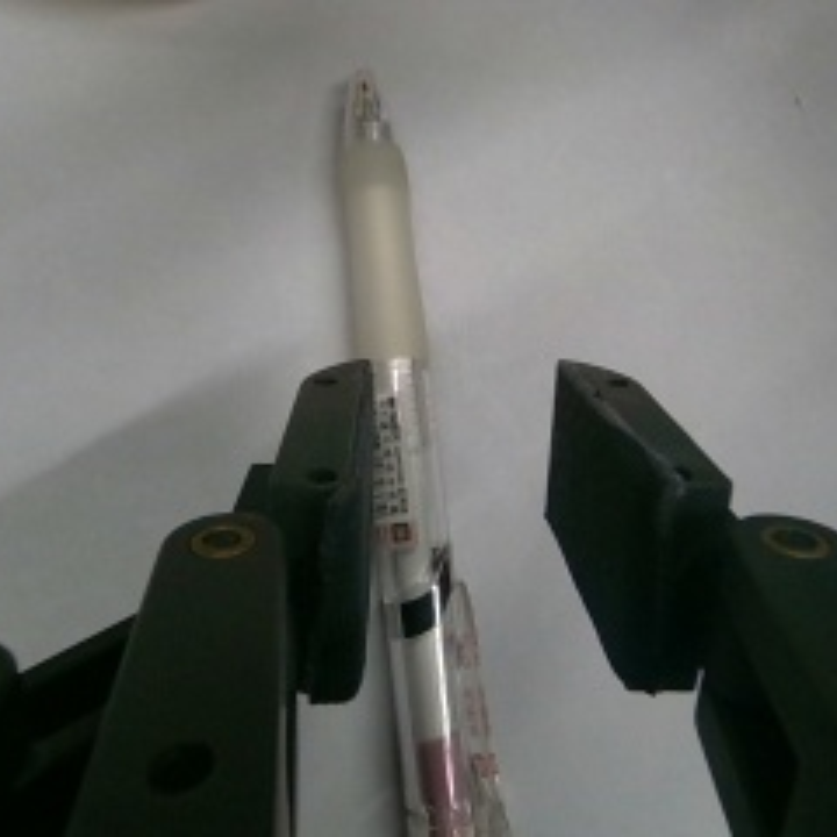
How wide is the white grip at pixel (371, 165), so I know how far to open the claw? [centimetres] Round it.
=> 1 centimetre
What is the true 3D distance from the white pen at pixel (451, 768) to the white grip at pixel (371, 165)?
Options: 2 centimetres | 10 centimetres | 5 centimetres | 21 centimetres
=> 10 centimetres
